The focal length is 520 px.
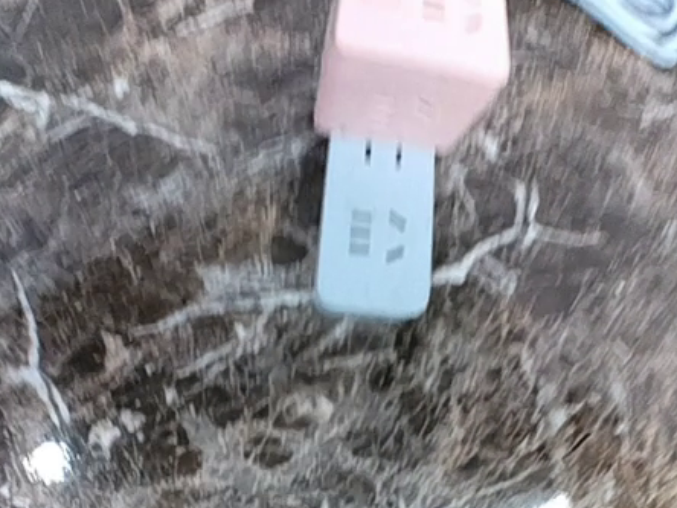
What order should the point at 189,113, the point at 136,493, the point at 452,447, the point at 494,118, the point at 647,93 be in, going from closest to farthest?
the point at 136,493 < the point at 452,447 < the point at 189,113 < the point at 494,118 < the point at 647,93

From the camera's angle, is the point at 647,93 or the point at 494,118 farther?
the point at 647,93

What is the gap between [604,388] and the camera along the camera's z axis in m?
0.230

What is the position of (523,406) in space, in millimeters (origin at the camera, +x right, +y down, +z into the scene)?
(85, 69, 222)

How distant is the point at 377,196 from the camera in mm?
207

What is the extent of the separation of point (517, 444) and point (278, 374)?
113 mm

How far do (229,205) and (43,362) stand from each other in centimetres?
10.7

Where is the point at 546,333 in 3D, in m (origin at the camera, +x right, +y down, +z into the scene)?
(0.098, 0.036, 0.232)

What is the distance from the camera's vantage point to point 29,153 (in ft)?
0.718

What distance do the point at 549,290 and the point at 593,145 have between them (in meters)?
0.092

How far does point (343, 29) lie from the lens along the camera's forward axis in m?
0.156

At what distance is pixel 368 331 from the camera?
22.1 centimetres

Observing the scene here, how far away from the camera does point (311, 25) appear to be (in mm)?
256

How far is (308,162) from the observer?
0.775ft

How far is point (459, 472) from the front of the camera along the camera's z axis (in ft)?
0.690

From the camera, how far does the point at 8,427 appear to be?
187mm

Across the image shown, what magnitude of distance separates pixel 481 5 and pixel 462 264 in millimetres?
115

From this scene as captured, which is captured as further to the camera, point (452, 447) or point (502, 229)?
point (502, 229)

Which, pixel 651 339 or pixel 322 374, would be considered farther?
pixel 651 339

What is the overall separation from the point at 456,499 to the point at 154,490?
0.425 ft

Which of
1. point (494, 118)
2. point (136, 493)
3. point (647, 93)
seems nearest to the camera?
point (136, 493)

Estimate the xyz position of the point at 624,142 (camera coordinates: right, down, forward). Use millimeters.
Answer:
(165, -68, 269)

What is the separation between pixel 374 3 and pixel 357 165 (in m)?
0.068
